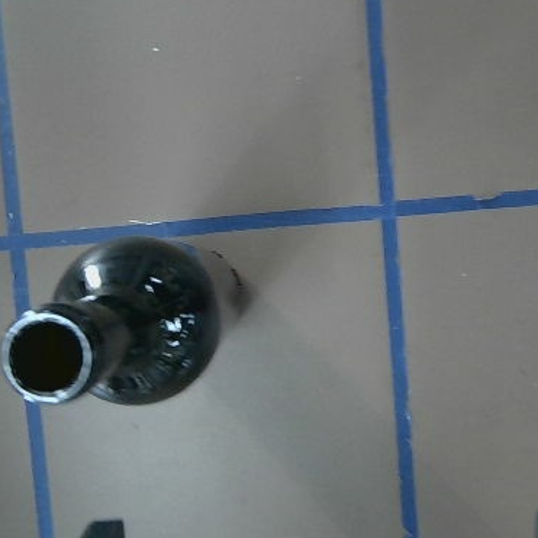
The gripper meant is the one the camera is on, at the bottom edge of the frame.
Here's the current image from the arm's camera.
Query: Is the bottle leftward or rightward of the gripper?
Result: left
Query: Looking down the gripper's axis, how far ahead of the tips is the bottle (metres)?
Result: approximately 0.072 m
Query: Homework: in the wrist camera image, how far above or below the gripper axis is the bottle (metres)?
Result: up by 0.036 m
